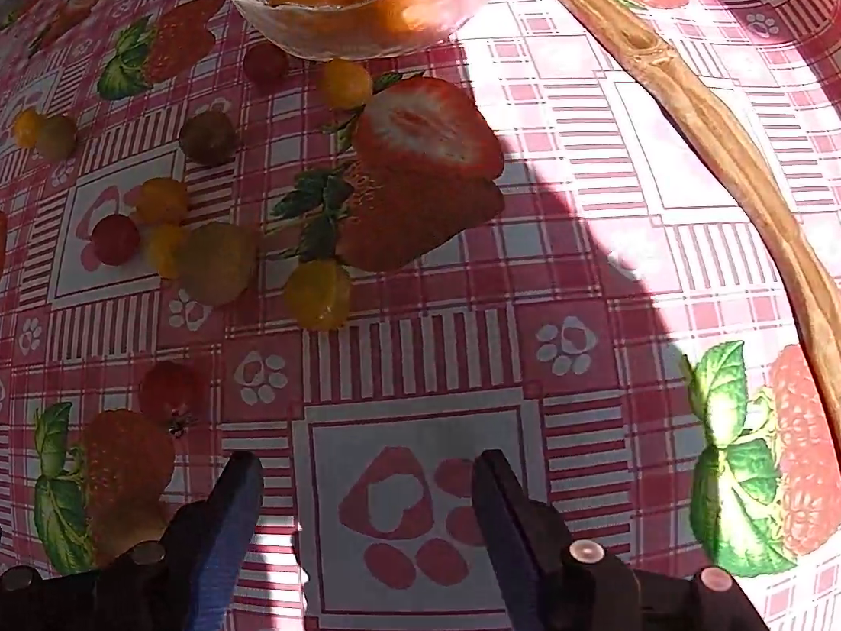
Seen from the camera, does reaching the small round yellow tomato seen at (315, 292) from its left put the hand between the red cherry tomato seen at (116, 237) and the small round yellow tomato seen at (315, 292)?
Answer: yes
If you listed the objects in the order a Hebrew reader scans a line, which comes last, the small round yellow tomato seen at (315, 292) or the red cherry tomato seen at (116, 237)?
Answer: the red cherry tomato
